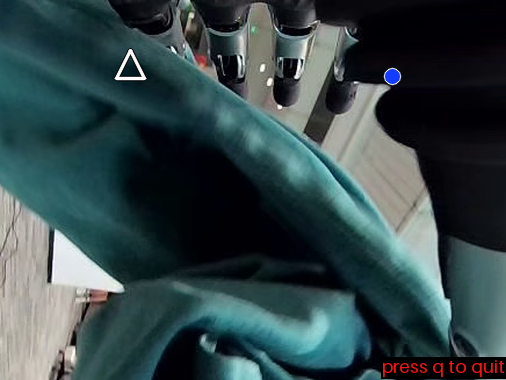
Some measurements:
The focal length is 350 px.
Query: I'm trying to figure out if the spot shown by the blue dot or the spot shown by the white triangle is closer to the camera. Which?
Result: The spot shown by the blue dot
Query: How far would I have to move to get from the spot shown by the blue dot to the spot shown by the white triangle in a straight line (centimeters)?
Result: 9.1 centimeters
